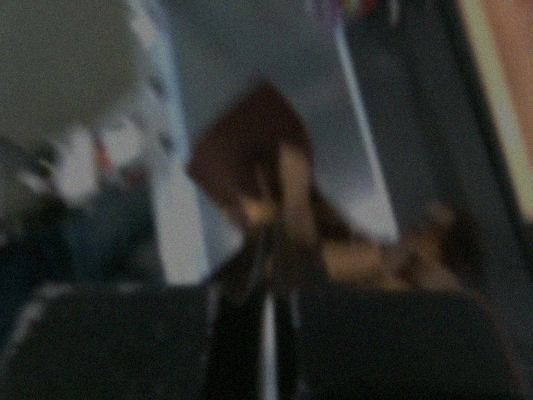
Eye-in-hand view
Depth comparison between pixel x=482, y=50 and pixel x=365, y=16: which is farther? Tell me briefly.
Pixel x=365, y=16, by depth.
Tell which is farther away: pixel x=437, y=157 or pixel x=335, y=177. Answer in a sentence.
Pixel x=335, y=177 is the more distant one.
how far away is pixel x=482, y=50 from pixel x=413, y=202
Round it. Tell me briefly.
Approximately 7in.
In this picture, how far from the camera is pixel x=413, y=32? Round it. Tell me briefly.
About 16in.
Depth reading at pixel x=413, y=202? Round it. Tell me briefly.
About 15in.
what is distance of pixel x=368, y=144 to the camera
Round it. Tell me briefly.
Close to 16in.
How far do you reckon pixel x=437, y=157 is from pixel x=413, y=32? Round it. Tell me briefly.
Looks like 6in.
